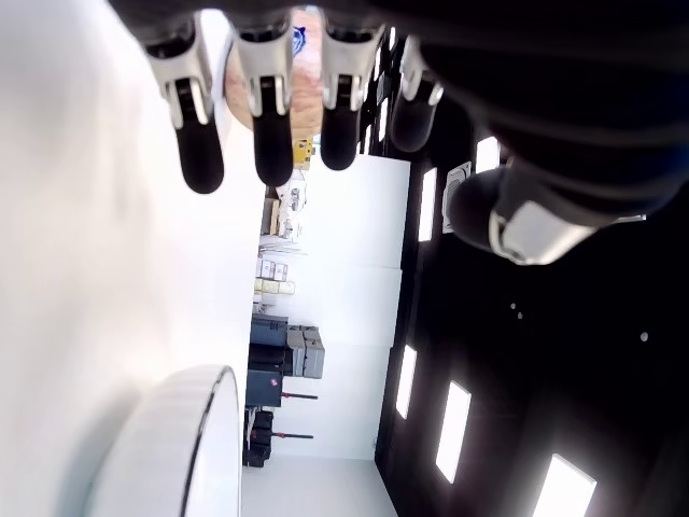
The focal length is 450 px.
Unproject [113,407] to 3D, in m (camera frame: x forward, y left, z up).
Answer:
(0.130, 0.077, -0.050)

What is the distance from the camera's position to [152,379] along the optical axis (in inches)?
7.10

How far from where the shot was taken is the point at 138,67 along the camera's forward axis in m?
0.12

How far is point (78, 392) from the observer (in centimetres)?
10.1

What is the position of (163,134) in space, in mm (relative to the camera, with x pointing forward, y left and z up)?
(164, 72, 50)

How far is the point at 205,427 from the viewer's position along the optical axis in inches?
4.07

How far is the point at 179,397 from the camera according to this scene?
0.376ft

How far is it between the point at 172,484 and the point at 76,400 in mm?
41

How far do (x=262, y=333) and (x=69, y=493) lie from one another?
17.368ft

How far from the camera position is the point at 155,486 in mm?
82

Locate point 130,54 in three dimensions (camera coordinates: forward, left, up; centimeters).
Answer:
(11.3, 6.4, 6.2)

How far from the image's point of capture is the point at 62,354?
93 mm

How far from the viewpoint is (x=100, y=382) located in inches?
4.68

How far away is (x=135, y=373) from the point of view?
15.6 centimetres

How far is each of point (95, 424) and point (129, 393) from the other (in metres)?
0.04

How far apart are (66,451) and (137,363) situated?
0.07 meters
